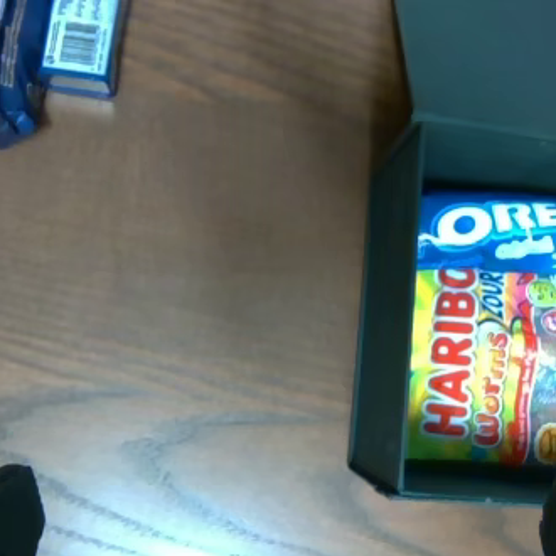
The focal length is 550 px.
Prompt: Which direction should a lid resting on the Oreo packet near 497,233 be shifted in the image to cover the barcode instead, left or right?
Response: Left

Prompt: To slide the Oreo packet near 497,233 toward the barcode, which way do I push it, left or right, from the camera's view?
Response: Left

